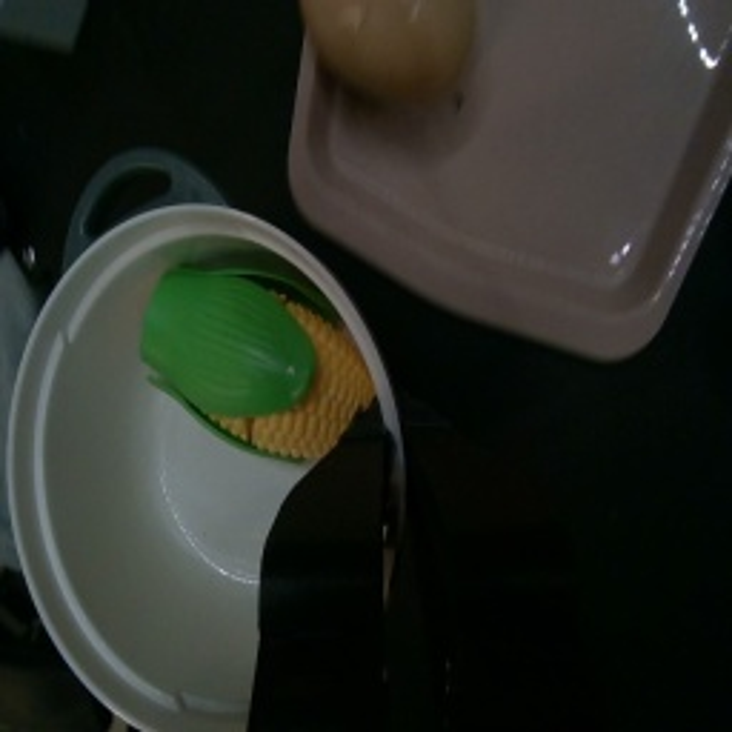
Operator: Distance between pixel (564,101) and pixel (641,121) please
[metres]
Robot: 0.022 metres
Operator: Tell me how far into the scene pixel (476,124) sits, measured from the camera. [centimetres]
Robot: 14.7 centimetres
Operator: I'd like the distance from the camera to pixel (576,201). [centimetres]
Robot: 14.1 centimetres
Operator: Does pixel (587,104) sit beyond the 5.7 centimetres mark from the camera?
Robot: Yes
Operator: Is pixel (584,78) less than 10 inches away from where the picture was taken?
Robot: Yes
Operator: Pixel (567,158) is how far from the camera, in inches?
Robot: 5.5 inches
